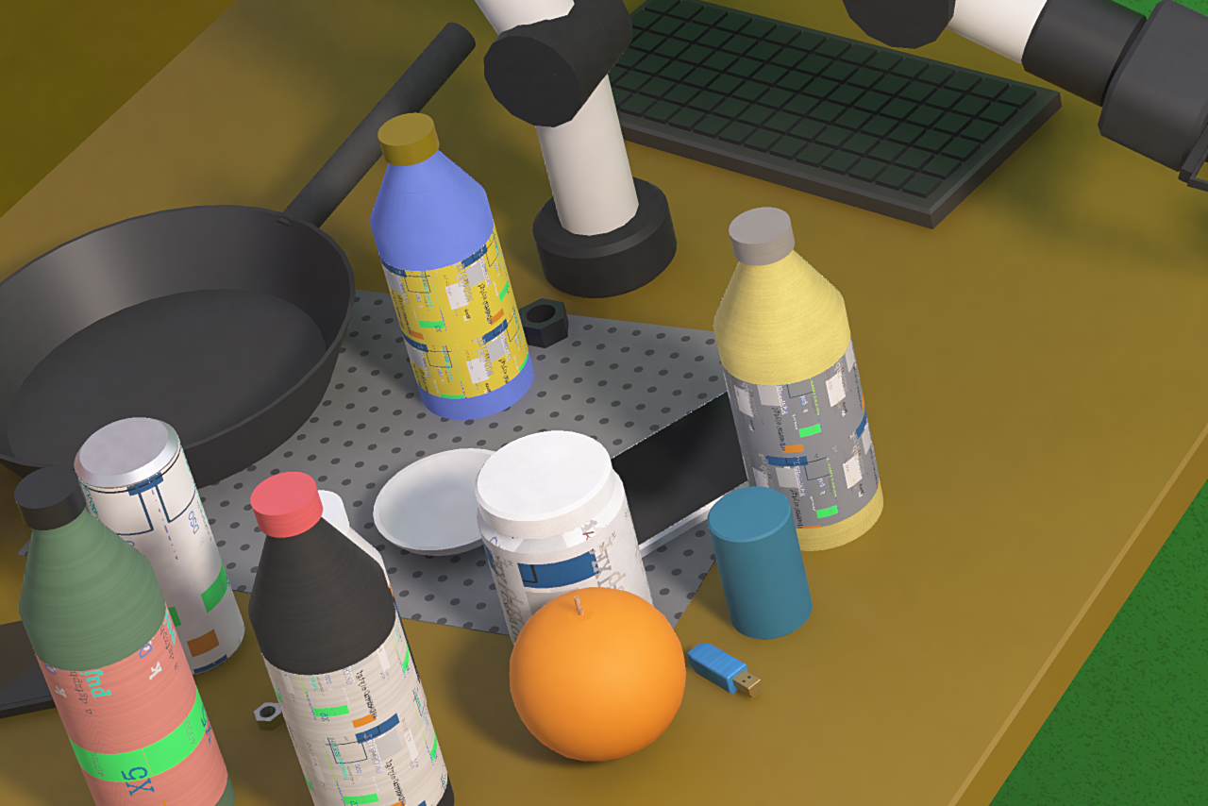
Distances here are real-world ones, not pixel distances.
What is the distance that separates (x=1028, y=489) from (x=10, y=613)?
539 mm

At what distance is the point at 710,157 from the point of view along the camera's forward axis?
2065 mm

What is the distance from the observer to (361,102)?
2206 mm

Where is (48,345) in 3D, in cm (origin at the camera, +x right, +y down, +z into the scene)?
(-32.2, -3.3, 204.9)

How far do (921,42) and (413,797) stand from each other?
46.1 cm

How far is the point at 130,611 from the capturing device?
1616mm

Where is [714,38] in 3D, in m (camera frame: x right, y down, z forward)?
(0.067, -0.222, 2.149)

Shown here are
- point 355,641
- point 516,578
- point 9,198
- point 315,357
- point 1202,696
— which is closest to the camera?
point 355,641

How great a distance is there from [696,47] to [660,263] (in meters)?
0.211

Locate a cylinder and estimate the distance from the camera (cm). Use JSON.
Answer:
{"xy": [760, 562], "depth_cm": 170.2}

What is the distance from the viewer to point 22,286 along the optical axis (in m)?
2.045

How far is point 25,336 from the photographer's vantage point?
2.040 meters

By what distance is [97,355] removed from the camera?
2036 mm

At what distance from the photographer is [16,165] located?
3.663 meters

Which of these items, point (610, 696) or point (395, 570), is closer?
point (610, 696)

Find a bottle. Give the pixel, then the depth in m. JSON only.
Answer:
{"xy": [340, 659], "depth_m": 1.591}

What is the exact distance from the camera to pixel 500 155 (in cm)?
212.6

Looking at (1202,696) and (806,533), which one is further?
(1202,696)

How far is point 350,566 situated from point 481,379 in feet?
1.096
